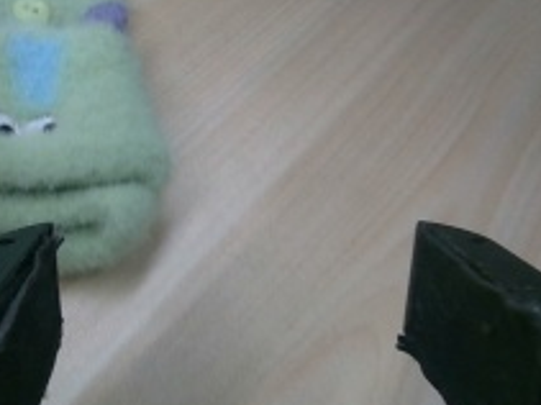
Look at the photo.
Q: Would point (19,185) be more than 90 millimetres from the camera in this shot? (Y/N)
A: Y
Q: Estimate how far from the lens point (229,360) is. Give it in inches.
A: 5 inches
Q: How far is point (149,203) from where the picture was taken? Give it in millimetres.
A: 138 millimetres
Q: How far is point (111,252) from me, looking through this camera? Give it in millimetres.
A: 134 millimetres
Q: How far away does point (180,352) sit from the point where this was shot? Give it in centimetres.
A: 13 centimetres
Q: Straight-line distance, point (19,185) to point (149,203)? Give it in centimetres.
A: 3 centimetres
